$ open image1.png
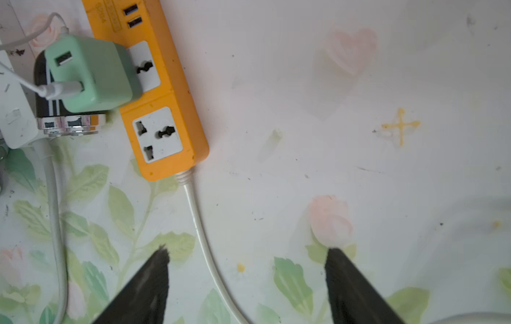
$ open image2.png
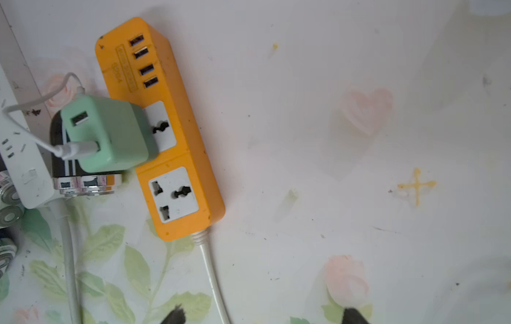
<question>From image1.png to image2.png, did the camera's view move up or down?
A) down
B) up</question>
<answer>B)</answer>
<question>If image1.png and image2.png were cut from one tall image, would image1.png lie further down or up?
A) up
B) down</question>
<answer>B)</answer>
